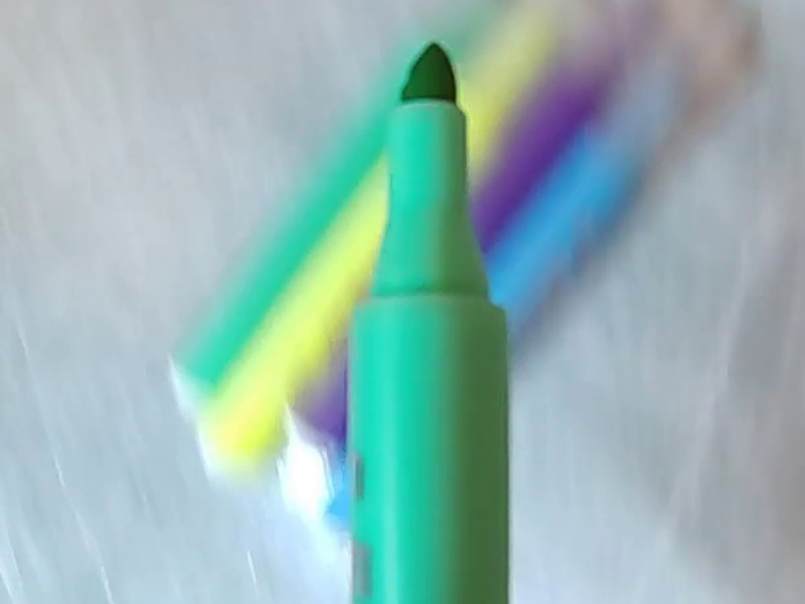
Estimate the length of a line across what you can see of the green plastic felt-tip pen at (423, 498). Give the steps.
Physical span ≈ 1.3 cm
Edge pixels: (352, 499), (508, 498)
Apparent span = √((508 − 352)² + (499 − 498)²) = 156 px
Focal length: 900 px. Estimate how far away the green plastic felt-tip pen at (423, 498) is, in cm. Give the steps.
Depth = focal length × physical span / apparent span = 900 × 1.3 / 156 = 7.5 cm
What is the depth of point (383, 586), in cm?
7.2
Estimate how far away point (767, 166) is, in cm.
16.5
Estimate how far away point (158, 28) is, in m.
0.237
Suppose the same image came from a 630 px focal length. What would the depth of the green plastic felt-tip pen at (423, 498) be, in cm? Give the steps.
Depth = focal length × physical span / apparent span = 630 × 1.3 / 156 = 5.2 cm
